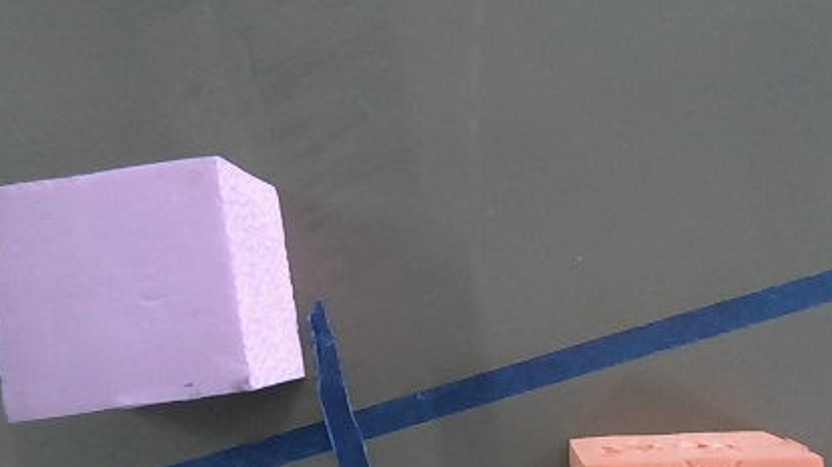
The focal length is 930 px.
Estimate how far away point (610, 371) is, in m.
0.291
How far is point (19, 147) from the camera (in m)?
0.288
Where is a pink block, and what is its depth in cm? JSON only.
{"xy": [141, 289], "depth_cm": 23.1}
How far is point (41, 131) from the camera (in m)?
0.288
